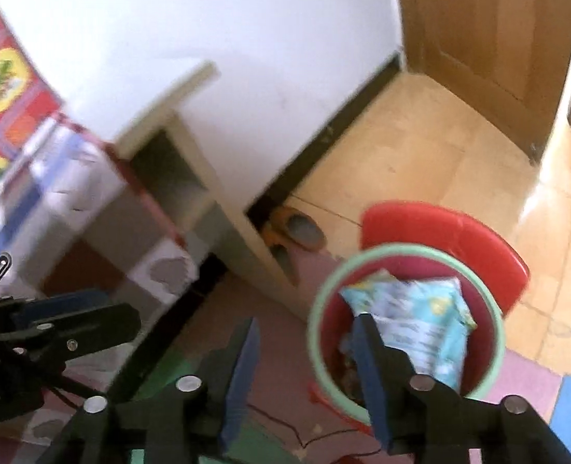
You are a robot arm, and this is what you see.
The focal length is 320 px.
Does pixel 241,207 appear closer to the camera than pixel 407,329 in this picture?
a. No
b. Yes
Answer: a. No
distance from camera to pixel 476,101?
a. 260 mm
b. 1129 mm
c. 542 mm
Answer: b. 1129 mm
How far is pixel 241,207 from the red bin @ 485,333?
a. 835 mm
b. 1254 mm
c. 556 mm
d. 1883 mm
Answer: a. 835 mm
